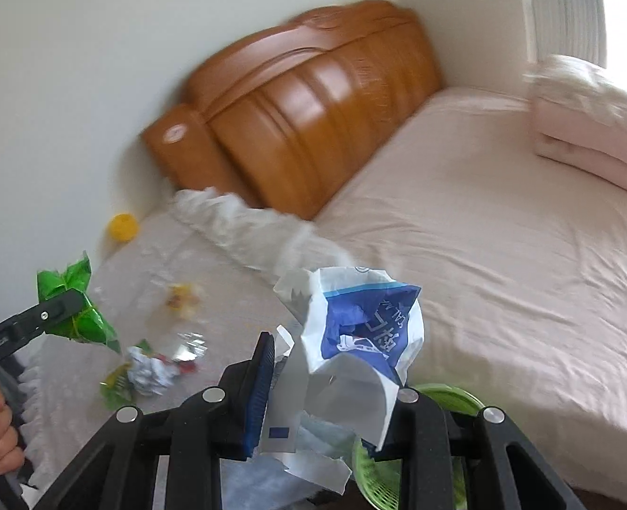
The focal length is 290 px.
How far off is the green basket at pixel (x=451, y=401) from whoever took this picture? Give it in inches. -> ~19 inches
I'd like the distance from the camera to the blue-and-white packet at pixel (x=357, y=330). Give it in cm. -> ~11 centimeters
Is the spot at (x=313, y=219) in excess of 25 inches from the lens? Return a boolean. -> true
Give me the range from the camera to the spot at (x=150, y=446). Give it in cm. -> ~6 centimeters
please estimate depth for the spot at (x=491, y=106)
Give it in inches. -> ~42 inches
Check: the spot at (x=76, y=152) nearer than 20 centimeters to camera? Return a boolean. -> false
